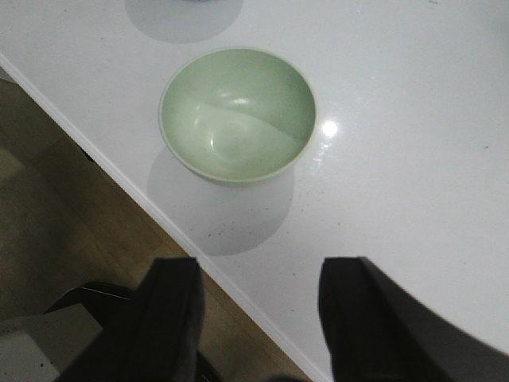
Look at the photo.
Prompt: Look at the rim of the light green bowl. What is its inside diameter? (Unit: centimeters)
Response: 12.1

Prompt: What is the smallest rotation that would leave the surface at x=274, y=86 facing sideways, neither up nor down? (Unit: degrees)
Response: 28

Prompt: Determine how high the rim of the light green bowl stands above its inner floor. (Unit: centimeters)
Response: 5.0

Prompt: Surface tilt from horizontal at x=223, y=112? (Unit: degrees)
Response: 20

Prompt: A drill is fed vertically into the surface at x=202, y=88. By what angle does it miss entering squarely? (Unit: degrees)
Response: 63

